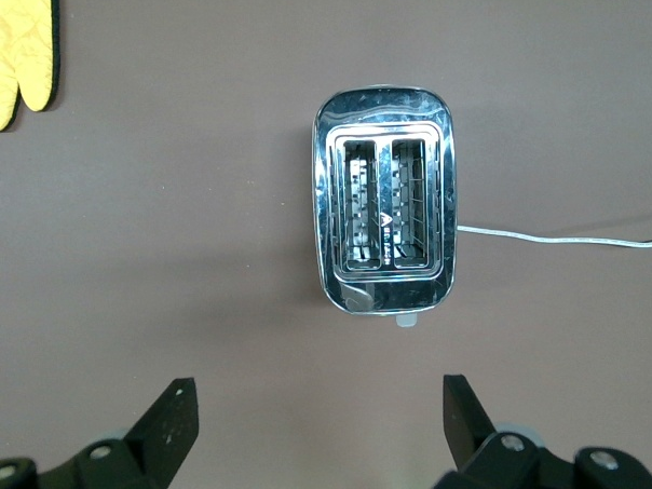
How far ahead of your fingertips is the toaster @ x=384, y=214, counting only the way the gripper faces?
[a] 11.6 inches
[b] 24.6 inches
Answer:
a
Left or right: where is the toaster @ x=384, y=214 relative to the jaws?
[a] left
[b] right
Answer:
b
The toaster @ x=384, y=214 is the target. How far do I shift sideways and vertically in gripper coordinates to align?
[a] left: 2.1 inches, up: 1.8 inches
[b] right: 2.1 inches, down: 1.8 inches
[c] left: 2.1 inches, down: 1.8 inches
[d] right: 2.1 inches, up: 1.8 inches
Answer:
d
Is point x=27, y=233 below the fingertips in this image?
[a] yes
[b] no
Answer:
b
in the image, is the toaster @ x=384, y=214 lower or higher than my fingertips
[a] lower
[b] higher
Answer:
b
